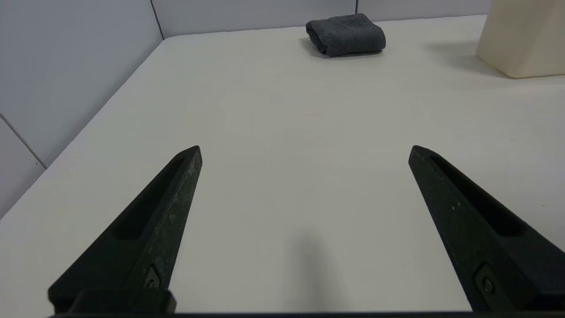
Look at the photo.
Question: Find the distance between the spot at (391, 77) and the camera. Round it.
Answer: About 0.39 meters

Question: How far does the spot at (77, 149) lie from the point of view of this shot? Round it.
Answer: About 0.31 meters

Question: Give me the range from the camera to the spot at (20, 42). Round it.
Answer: About 0.27 meters

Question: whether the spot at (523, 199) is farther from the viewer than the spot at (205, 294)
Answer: Yes

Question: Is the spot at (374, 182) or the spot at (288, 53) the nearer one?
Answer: The spot at (374, 182)

